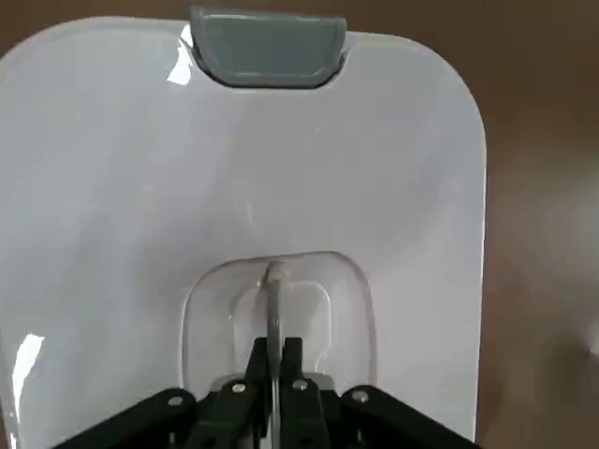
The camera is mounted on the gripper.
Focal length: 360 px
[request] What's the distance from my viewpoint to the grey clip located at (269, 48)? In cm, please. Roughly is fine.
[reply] The depth is 15 cm.
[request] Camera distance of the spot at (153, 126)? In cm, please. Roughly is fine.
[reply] 15 cm from the camera.
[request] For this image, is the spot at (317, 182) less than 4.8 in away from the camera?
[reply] no
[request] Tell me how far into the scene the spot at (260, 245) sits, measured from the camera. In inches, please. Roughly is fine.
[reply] 7 in or so.
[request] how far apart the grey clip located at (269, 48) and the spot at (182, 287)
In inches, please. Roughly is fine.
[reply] That's roughly 4 in.
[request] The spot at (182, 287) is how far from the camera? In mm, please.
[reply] Its depth is about 163 mm.
